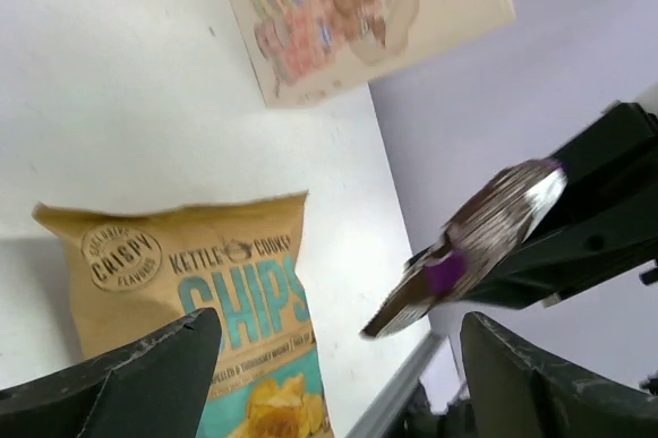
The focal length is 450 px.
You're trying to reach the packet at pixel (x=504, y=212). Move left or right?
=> right
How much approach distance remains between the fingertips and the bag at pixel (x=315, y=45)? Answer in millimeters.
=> about 401 mm
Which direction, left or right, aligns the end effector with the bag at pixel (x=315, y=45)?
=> left
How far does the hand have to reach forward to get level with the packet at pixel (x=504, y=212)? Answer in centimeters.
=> about 3.5 cm
